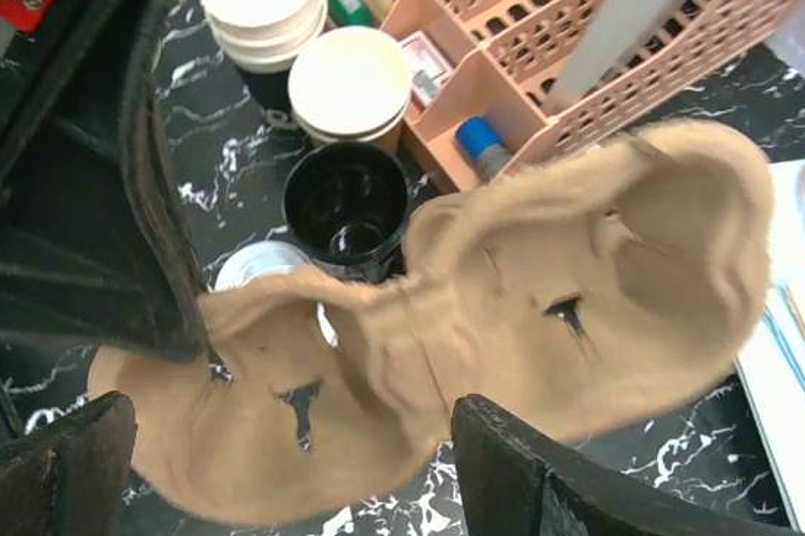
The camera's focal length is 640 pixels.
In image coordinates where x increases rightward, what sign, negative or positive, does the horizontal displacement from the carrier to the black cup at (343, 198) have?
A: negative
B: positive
A
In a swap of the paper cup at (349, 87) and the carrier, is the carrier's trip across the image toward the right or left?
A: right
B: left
B
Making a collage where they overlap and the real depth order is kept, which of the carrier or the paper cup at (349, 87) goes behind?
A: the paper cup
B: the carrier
A
